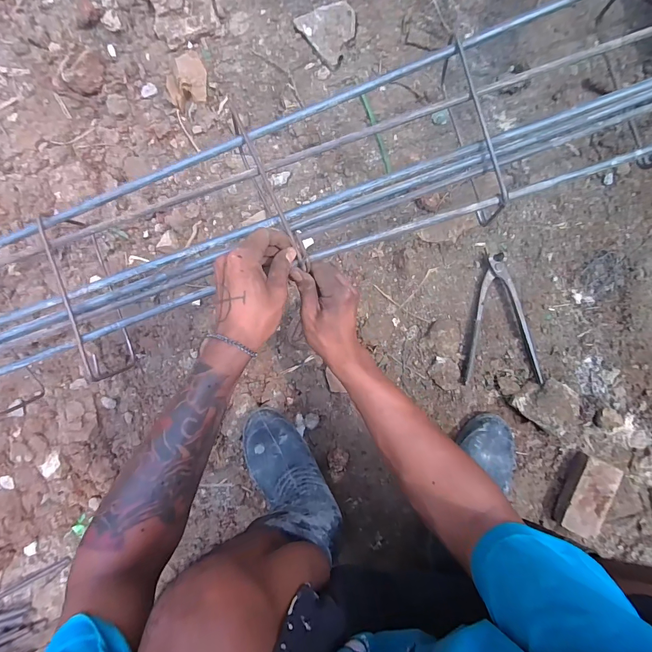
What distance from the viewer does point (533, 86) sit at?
59.1cm

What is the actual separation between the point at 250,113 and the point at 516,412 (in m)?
0.672

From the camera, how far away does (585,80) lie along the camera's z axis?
0.590 metres

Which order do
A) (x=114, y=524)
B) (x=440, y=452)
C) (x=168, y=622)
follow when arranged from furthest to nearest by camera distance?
1. (x=440, y=452)
2. (x=114, y=524)
3. (x=168, y=622)

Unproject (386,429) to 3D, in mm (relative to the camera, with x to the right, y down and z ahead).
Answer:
(65, 110, 385)

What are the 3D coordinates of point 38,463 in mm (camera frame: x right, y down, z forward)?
(-515, 247, 650)

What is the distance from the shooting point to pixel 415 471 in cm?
36.4

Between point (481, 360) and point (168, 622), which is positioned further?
point (481, 360)

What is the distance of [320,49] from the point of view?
607 millimetres

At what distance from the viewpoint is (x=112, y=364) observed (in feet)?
2.152

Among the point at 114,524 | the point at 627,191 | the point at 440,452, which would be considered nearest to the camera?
the point at 114,524

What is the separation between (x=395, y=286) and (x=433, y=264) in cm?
7.1

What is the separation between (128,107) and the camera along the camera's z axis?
651 millimetres

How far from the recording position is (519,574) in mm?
273

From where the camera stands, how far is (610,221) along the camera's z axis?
59.4 centimetres

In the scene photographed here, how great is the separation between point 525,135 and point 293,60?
0.429 meters

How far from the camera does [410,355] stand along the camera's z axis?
0.602 meters

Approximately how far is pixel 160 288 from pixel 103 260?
327mm

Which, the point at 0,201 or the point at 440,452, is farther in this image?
the point at 0,201

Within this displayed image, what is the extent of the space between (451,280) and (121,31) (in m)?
0.752

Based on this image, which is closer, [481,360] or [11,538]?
[481,360]

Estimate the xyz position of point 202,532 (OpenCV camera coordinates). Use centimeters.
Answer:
(-21.4, 35.9, 62.9)

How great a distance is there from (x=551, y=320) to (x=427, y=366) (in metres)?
0.216
